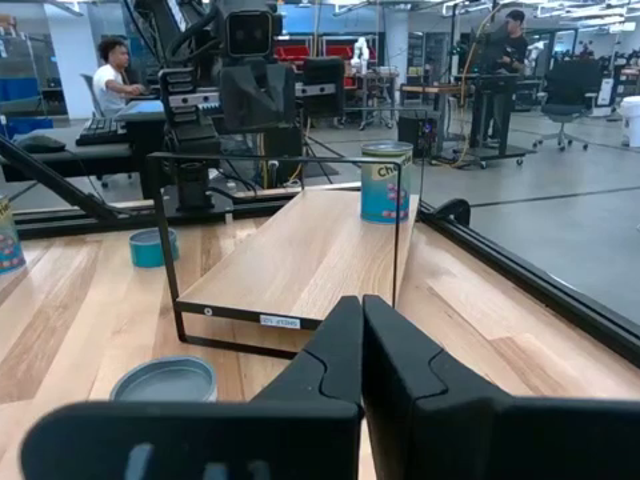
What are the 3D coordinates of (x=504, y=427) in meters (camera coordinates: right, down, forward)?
(0.016, 0.017, 0.038)

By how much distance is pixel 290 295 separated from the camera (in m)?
0.417

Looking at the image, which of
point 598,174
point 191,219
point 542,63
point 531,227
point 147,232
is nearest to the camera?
point 147,232

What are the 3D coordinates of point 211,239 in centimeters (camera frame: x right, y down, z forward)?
(-16.9, -0.1, 66.8)

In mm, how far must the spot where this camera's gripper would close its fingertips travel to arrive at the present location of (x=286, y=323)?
282

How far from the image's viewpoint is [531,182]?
3679 millimetres

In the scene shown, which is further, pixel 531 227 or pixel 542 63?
pixel 542 63

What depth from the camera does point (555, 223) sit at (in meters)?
2.886

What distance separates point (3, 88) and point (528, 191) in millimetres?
4370

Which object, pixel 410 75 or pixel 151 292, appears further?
pixel 410 75

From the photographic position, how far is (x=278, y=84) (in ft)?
1.296

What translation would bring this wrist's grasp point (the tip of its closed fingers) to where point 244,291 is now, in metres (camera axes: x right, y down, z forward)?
(-0.083, 0.031, 0.315)

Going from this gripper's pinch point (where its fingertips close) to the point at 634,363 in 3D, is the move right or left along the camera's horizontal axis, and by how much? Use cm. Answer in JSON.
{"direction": "right", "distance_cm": 26.5}

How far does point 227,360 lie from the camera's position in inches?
15.82

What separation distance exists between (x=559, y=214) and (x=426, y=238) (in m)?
2.827

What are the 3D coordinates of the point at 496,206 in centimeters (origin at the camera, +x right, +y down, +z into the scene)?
(130.5, -25.1, 320.0)

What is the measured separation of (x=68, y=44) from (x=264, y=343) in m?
4.298

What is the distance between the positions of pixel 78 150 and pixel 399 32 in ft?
11.577

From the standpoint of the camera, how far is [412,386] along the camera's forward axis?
6.2cm

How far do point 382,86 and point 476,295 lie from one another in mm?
3988

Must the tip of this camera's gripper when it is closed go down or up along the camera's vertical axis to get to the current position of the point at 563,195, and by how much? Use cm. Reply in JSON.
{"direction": "up", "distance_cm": 36.7}

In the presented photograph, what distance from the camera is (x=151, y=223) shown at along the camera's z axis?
2.416 feet

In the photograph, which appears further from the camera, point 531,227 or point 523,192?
point 523,192

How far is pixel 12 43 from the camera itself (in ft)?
11.644

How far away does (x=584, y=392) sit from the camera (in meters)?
0.345

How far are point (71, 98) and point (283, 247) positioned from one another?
4152mm

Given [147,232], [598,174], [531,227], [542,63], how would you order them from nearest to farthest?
[147,232], [531,227], [598,174], [542,63]
